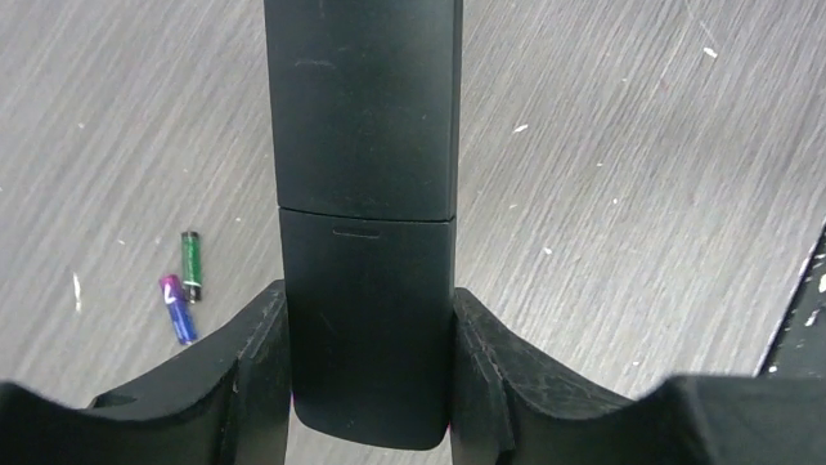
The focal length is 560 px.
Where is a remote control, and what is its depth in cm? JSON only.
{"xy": [363, 111], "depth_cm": 10.8}
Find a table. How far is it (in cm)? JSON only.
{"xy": [631, 175], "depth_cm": 32.7}
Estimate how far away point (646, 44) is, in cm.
34.2
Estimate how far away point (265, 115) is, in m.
0.36
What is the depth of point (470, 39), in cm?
35.5
